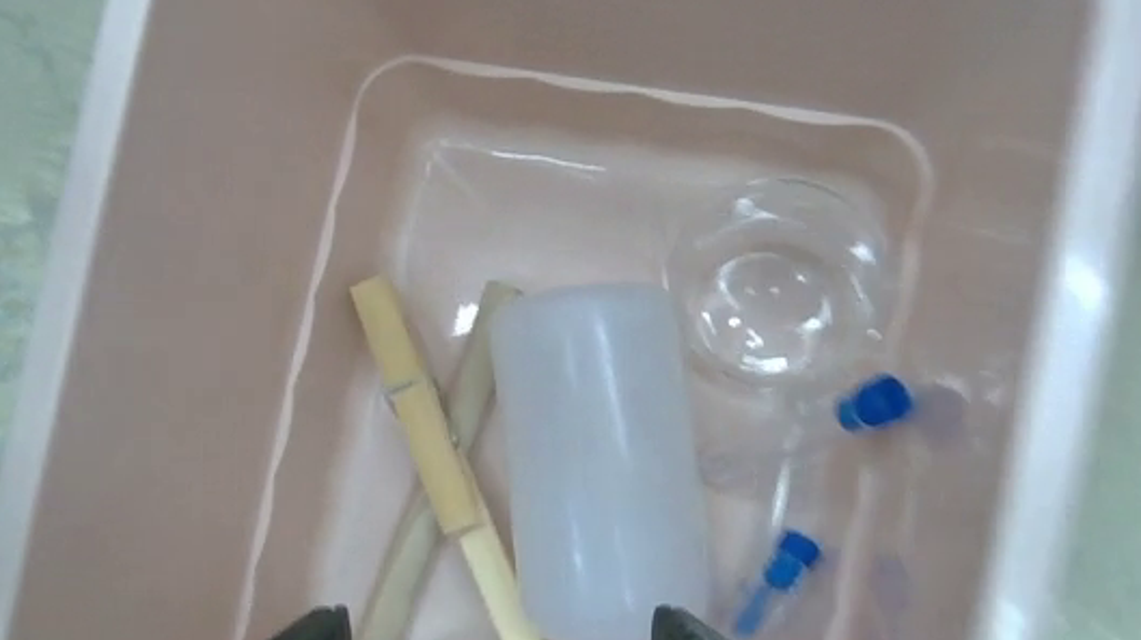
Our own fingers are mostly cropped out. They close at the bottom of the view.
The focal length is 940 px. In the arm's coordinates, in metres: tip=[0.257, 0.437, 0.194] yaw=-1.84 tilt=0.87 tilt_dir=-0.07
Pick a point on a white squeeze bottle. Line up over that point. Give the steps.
White squeeze bottle: pixel (607, 496)
Going straight down, the gripper lands at: (599, 573)
Gap right in the image ≈ 0.002 m
Gap up in the image ≈ 0.022 m
Image right, in the arm's axes = (cos(yaw), sin(yaw)) = (cos(-1.84), sin(-1.84)) = (-0.266, -0.964)
Image up, in the arm's axes = (-sin(yaw), cos(yaw)) = (0.964, -0.266)
Move = gap right · image right + gap up · image up = 0.002 · (-0.266, -0.964) + 0.022 · (0.964, -0.266) = (0.021, -0.008) m
Goal = tip + move = (0.257, 0.437) + (0.021, -0.008) = (0.278, 0.429) m
Distance to move = √(0.021² + (-0.008)²) = 0.022 m
Lined up already (within 0.02 m)? 0.022 ≥ 0.02, so no
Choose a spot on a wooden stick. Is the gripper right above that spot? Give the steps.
Wooden stick: pixel (447, 479)
Going straight down, the gripper lands at: (599, 573)
Gap right in the image ≈ -0.055 m
Gap up in the image ≈ 0.029 m
Image right, in the arm's axes = (cos(yaw), sin(yaw)) = (cos(-1.84), sin(-1.84)) = (-0.266, -0.964)
Image up, in the arm's axes = (-sin(yaw), cos(yaw)) = (0.964, -0.266)
Move = gap right · image right + gap up · image up = -0.055 · (-0.266, -0.964) + 0.029 · (0.964, -0.266) = (0.043, 0.045) m
Goal = tip + move = (0.257, 0.437) + (0.043, 0.045) = (0.300, 0.482) m
Distance to move = √(0.043² + 0.045²) = 0.062 m
Lined up (within 0.02 m)? 0.062 ≥ 0.02, so no
